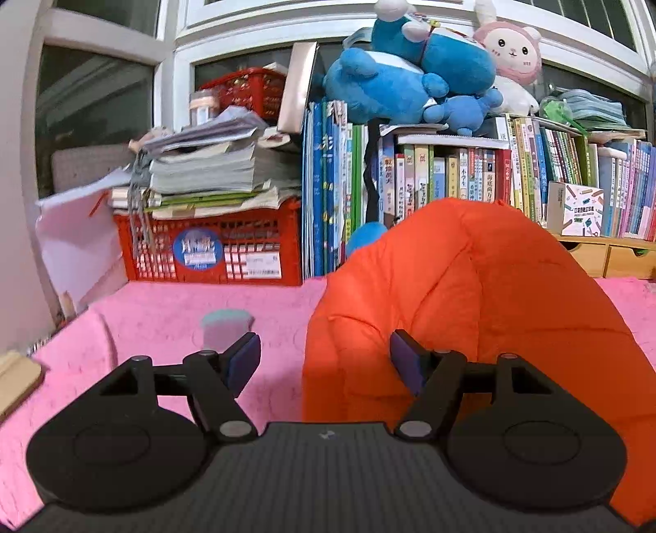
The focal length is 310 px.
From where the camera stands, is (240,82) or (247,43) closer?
(240,82)

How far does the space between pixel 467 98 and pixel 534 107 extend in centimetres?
19.1

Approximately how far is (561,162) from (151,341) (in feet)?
2.462

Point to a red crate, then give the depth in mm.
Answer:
(213, 250), 490 mm

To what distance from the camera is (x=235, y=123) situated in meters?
0.383

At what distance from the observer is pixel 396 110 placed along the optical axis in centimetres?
43.1

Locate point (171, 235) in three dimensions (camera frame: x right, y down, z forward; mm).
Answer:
(-272, -51, 488)

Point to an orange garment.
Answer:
(463, 295)

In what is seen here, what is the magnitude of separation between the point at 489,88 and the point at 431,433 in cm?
54.1

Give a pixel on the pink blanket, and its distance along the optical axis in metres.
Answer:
(156, 320), 0.376 metres

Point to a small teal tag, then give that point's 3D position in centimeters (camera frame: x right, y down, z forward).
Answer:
[226, 324], at (-11.8, 7.0, 33.9)

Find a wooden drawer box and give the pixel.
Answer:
(611, 258)

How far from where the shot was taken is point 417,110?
438 millimetres

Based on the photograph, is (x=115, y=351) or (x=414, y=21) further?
(x=414, y=21)

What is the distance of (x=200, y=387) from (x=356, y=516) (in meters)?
0.055

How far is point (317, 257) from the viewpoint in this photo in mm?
494

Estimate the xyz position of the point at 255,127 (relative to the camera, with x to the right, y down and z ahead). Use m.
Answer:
(-0.106, -0.203, 0.413)

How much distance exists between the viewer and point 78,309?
1.272 ft

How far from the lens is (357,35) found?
1.444 feet

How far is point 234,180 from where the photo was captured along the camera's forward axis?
1.292 feet

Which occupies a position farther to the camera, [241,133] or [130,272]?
[130,272]

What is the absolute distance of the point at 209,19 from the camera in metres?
0.519
